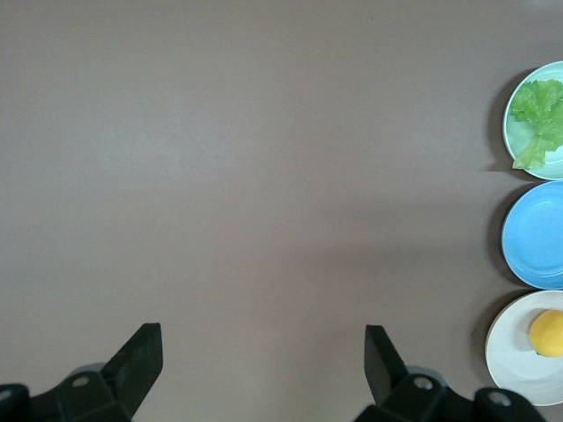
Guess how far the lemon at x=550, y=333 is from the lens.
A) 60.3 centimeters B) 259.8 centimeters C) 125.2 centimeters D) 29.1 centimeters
A) 60.3 centimeters

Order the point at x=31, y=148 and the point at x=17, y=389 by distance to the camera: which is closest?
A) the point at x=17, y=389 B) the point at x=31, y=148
A) the point at x=17, y=389

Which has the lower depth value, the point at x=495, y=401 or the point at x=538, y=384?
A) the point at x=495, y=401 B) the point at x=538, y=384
A) the point at x=495, y=401

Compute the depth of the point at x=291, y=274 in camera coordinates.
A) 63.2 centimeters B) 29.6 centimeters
A) 63.2 centimeters

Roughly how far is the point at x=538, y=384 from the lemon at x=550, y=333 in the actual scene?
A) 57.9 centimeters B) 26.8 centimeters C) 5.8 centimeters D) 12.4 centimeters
D) 12.4 centimeters

